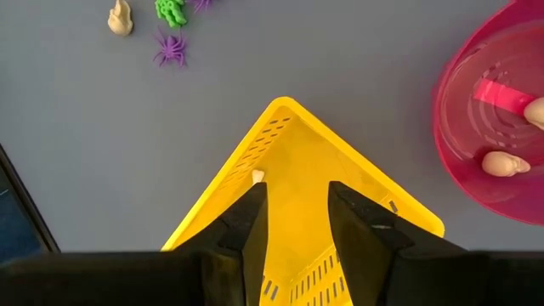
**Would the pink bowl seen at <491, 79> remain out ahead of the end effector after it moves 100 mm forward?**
no

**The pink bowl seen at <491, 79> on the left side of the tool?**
no

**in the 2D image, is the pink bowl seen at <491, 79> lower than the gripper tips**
no

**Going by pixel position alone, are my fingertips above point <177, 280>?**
yes

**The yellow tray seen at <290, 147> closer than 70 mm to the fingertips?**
no

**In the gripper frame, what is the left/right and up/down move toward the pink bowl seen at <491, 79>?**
right by 121 mm, up by 38 mm

